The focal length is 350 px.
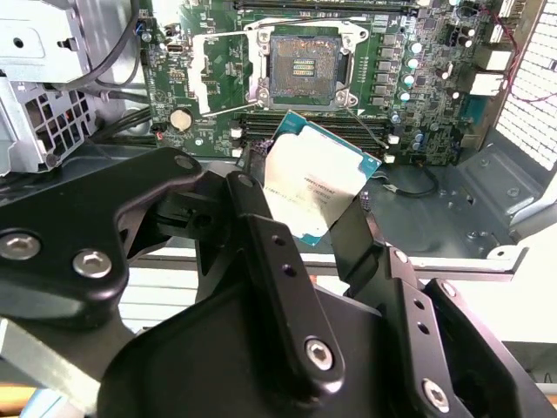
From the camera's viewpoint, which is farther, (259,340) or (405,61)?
(405,61)

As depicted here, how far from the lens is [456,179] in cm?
29.7

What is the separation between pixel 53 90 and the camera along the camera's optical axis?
10.92 inches

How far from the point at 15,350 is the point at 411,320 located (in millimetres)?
84

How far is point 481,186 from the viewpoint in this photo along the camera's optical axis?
26.5 centimetres

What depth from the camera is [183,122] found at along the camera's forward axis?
32.7 cm

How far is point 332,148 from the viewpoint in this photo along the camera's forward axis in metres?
0.140

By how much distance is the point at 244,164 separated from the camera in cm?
13.7

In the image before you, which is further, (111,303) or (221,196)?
(221,196)

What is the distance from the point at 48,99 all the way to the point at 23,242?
0.272m

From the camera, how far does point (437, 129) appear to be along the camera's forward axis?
327mm

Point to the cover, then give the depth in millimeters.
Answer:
(198, 83), 262 millimeters

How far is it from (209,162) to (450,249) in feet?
0.758

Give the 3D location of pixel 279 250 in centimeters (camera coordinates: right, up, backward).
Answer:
(0.1, -1.1, -8.5)

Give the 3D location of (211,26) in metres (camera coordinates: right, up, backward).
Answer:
(-0.055, 0.150, -0.284)

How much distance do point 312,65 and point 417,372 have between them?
27.5 cm

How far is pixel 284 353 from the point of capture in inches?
2.41

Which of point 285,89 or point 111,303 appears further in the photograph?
point 285,89
